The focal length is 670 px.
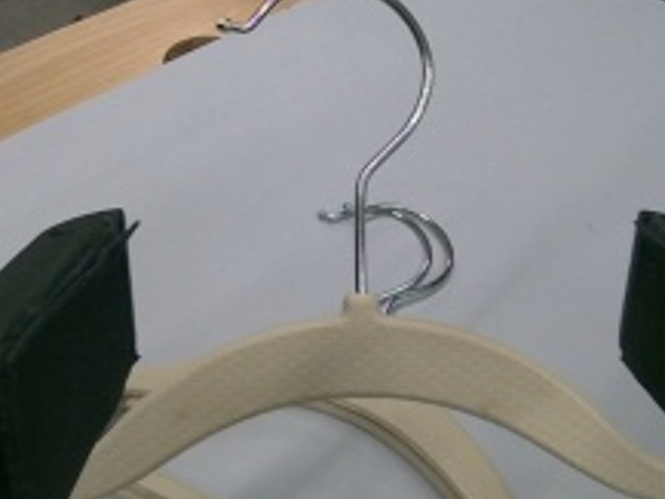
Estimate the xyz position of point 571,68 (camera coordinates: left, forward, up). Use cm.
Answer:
(-13.4, 37.3, 10.2)

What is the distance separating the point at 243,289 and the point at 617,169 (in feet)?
0.622

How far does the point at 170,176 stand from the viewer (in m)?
0.303

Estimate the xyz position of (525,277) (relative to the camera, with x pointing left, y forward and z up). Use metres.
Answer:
(-0.080, 0.280, -0.011)

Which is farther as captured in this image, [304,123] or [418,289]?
[304,123]

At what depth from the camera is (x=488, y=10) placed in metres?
0.405

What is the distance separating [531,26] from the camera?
1.301 feet

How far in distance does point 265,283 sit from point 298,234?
1.16 inches

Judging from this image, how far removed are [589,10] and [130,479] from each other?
1.271ft

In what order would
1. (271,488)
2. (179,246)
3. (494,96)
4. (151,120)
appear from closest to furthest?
(271,488)
(179,246)
(151,120)
(494,96)

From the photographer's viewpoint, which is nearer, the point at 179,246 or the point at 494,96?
the point at 179,246

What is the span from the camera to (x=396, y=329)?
0.498ft

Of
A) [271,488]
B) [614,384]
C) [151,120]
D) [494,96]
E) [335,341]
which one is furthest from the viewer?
[494,96]

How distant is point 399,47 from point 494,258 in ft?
0.501

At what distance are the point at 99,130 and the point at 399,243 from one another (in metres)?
0.156

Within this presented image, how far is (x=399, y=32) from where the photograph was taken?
38.4 centimetres

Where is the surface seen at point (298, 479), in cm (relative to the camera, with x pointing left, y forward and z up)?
(1.1, 22.2, -7.5)

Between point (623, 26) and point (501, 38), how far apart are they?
80 mm

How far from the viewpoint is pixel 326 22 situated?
1.266 feet

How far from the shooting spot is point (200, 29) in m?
0.410

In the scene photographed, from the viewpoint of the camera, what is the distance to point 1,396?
0.064 m

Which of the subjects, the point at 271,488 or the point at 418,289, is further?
the point at 418,289

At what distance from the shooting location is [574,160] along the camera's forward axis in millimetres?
326
